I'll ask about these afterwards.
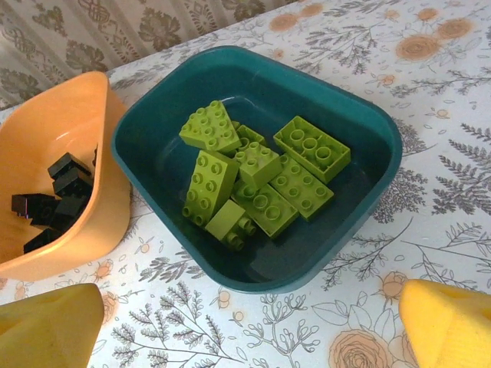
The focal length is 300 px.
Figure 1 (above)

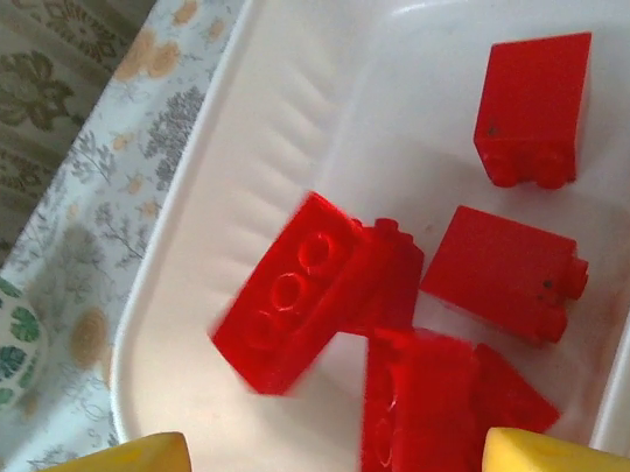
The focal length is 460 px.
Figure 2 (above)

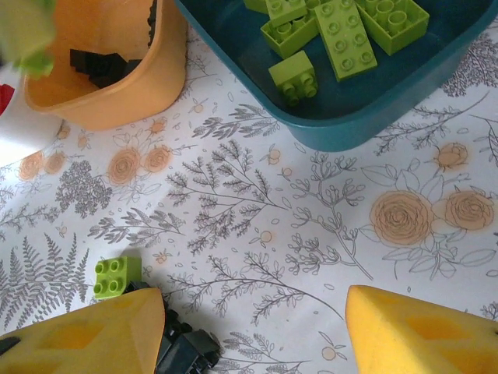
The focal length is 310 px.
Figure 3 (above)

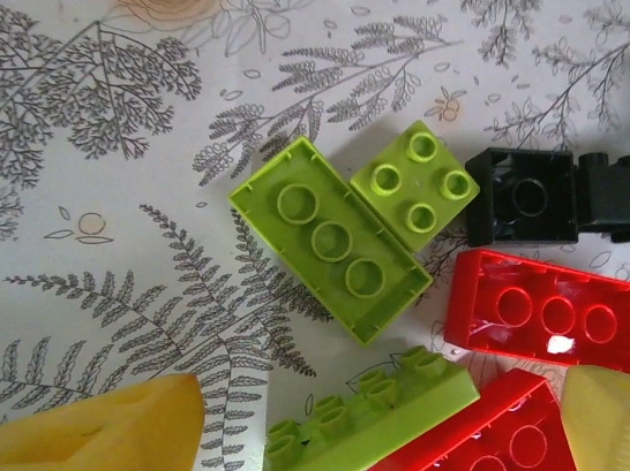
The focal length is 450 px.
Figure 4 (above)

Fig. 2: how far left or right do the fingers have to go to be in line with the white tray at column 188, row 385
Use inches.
Left by 2 inches.
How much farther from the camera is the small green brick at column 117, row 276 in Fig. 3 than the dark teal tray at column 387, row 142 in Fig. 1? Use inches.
2 inches.
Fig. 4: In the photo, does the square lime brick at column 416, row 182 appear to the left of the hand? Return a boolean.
False
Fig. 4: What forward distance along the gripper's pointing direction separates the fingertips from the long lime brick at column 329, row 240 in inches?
2 inches.
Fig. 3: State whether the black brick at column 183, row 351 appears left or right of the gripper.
Left.
